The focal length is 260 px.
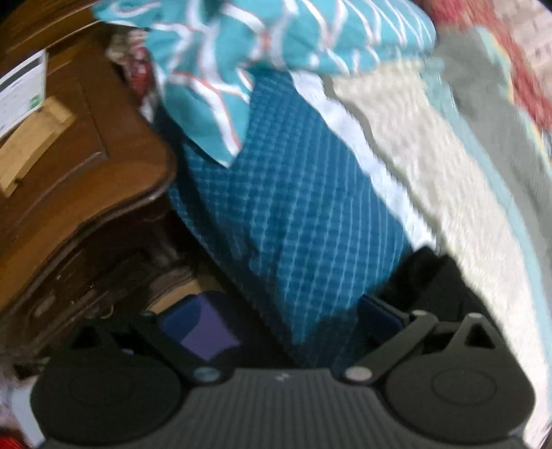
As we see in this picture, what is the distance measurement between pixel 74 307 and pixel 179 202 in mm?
245

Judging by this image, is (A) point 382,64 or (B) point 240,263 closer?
(B) point 240,263

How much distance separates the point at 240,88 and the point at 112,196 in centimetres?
16.9

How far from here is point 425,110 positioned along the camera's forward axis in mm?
401

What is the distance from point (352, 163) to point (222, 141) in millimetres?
142

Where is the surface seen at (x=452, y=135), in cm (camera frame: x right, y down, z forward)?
(34.2, -20.8, 41.2)

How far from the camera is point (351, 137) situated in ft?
0.95

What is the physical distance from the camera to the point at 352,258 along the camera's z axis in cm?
23.7

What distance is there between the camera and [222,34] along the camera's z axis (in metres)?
0.18

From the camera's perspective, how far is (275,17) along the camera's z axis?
0.621 feet

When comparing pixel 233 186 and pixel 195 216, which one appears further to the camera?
pixel 195 216

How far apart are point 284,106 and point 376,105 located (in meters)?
0.16

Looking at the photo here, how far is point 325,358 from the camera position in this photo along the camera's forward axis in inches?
9.61

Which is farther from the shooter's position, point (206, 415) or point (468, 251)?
point (468, 251)

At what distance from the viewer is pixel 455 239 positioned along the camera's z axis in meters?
0.30

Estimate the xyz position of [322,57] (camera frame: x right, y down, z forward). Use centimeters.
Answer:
(5.0, -23.8, 27.8)

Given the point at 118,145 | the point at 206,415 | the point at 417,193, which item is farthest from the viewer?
the point at 417,193

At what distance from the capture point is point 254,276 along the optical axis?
0.889 feet

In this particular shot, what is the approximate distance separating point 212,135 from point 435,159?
1.085ft

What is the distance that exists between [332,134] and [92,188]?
0.27 m

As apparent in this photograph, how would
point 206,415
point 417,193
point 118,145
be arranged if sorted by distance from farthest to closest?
point 417,193, point 118,145, point 206,415

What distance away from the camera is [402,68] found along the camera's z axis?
371mm

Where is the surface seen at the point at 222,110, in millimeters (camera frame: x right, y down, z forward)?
(-58, -120, 218)
